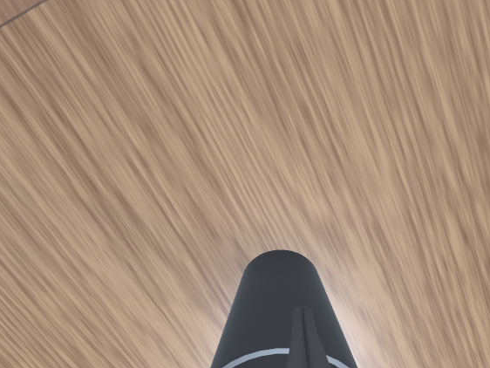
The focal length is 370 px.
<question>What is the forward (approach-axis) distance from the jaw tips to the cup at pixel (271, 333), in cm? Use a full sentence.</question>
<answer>In the gripper's forward direction, the gap from the tips to the cup at pixel (271, 333) measures 3.5 cm.</answer>
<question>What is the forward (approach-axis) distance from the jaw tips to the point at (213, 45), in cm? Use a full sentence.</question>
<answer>In the gripper's forward direction, the gap from the tips to the point at (213, 45) measures 12.7 cm.</answer>
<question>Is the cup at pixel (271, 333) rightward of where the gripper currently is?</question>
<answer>no</answer>
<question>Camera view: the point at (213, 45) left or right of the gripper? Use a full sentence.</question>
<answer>The side of the gripper that the point at (213, 45) is on is the left.</answer>
